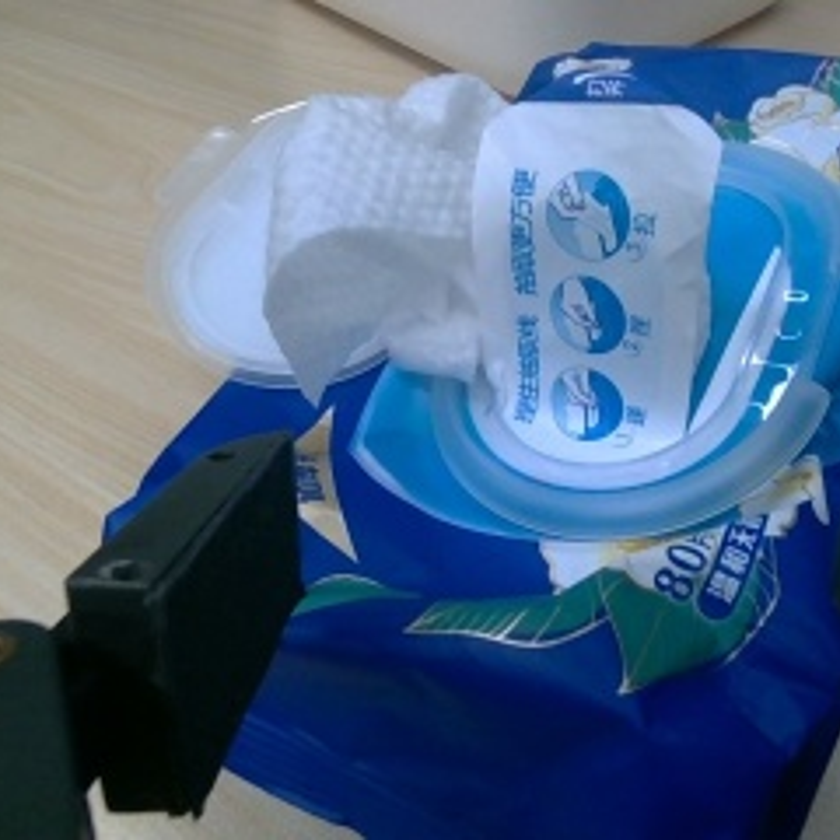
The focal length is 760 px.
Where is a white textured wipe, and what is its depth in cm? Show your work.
Location: (372, 190)
Endpoints: (270, 225), (472, 247)
Size in pixels = √((472 - 270)² + (247 - 225)²) = 203 px
Actual size ≈ 3.5 cm
Distance = focal length · actual size / size in pixels = 760 · 3.5 / 203 = 13.1 cm
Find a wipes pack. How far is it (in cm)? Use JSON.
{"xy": [561, 670], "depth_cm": 9.9}
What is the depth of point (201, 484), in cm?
8.1
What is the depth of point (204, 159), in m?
0.184
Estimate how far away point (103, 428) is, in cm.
20.5
